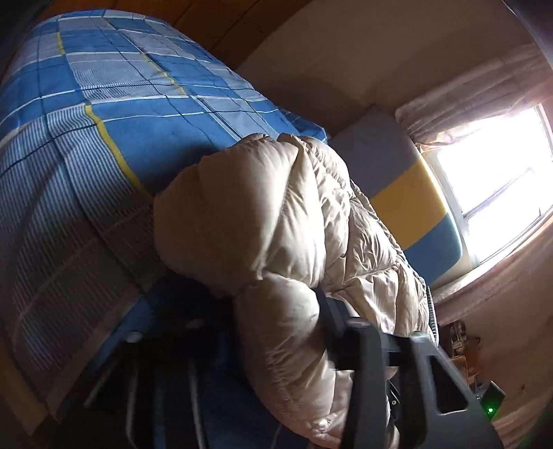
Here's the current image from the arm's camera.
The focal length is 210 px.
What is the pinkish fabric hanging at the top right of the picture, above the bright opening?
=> A curtain
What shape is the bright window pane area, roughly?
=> Roughly rectangular
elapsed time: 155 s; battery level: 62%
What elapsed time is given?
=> 155 s
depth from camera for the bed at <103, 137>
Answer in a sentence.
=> In camera coordinates, the bed at <103, 137> has a depth of 11.3 centimetres.
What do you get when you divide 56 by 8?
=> Dividing 56 by 8 gives 7.
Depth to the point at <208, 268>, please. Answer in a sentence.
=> From the look of it, the point at <208, 268> is 9.3 centimetres from the camera.
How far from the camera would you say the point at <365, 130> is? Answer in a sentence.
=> The camera sees the point at <365, 130> at a depth of 93.7 centimetres.
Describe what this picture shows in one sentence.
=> A gripper's dark fingers are in front of a puffy beige quilted item lying on a bed with blue plaid covers, with a bright curtained window to the right.
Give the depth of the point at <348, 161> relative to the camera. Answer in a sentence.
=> The camera is separated from the point at <348, 161> by 100.2 centimetres.
